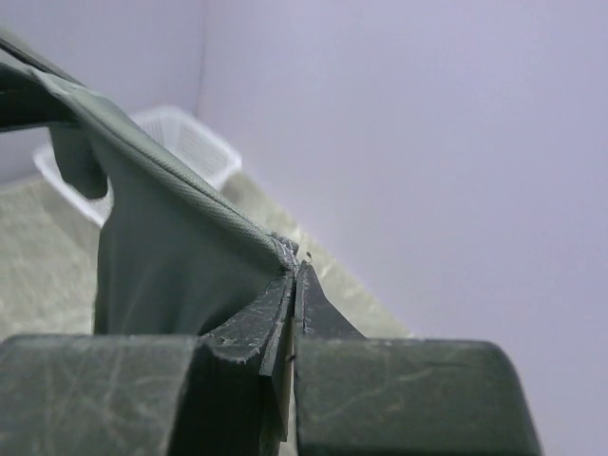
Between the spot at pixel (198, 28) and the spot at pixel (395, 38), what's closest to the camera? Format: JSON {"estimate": "spot at pixel (395, 38)"}
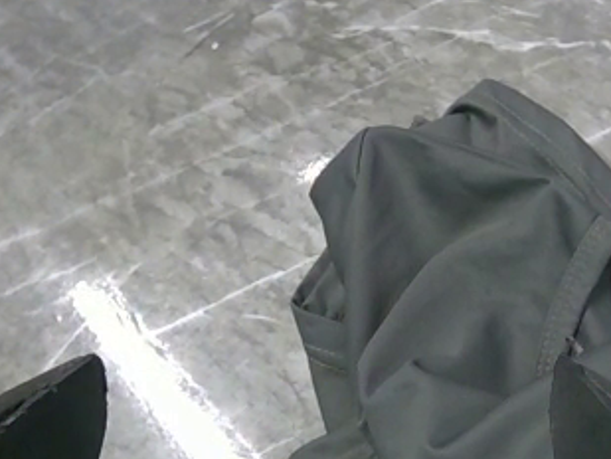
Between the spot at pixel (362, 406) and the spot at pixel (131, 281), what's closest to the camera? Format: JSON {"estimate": "spot at pixel (362, 406)"}
